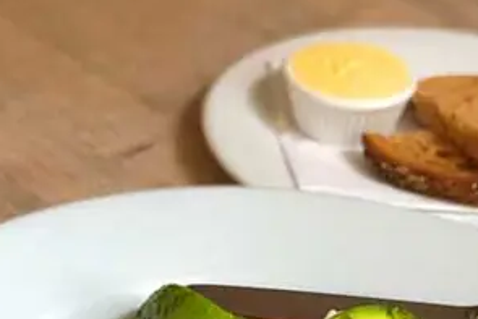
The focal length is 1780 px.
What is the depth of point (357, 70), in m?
1.076
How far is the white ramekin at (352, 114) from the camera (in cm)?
106.8
